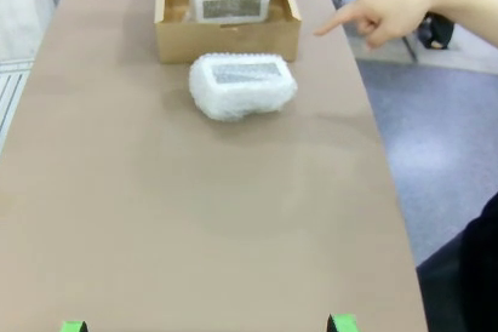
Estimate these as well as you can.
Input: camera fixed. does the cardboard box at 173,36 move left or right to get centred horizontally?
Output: right
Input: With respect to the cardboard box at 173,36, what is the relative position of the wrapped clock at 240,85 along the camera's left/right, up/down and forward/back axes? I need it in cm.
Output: right by 10.3 cm, down by 10.7 cm and back by 8.0 cm
